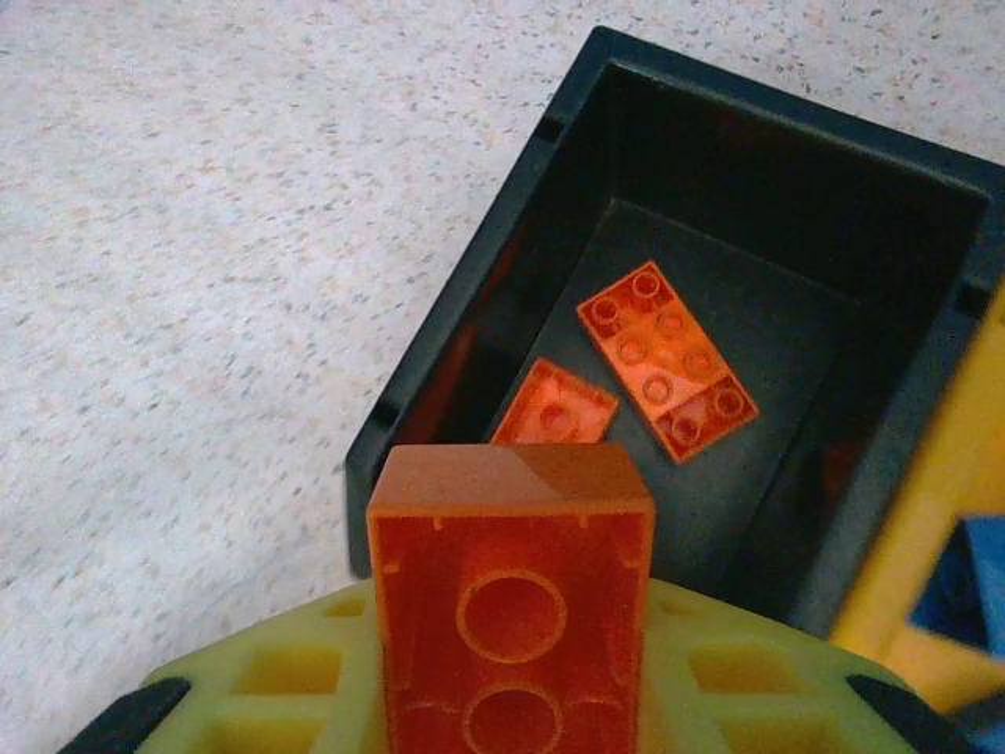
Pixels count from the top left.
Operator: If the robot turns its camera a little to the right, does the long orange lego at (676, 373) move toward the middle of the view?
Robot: Yes
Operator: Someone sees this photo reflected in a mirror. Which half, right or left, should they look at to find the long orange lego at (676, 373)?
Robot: Left
